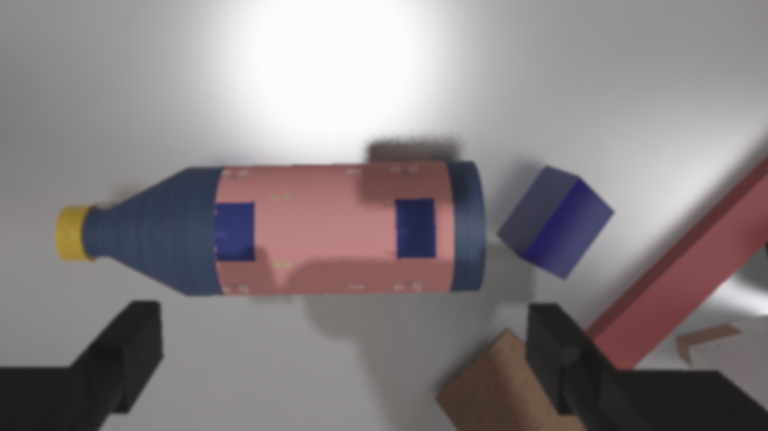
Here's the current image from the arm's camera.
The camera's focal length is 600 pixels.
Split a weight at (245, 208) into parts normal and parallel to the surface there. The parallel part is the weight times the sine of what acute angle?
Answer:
around 30 degrees
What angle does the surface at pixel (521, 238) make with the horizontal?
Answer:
around 90 degrees
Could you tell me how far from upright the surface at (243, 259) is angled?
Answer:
around 78 degrees
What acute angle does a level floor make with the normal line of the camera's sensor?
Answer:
around 79 degrees
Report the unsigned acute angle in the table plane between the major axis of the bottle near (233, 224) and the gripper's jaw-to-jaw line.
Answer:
around 2 degrees
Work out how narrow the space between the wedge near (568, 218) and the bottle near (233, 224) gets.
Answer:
around 1.9 cm
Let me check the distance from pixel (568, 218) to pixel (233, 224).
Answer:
around 16.8 cm
